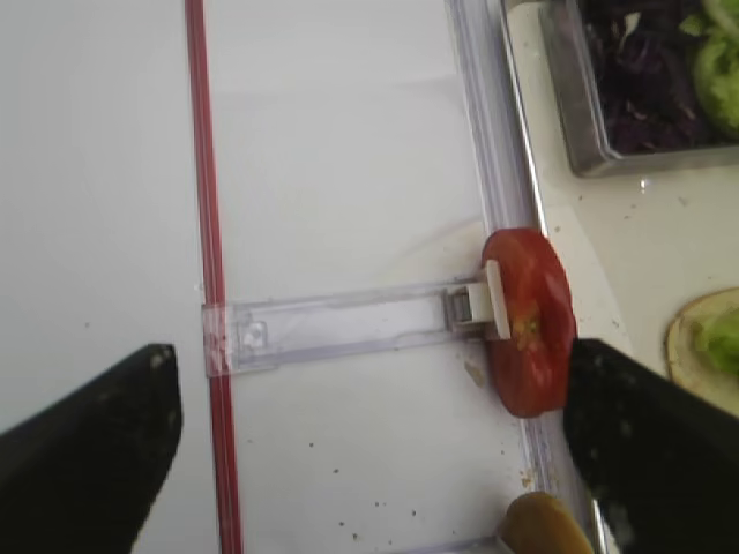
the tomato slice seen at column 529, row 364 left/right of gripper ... right
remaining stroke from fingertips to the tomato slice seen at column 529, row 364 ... 0.123 m
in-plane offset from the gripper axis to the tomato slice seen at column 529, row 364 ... right by 0.074 m; down by 0.075 m
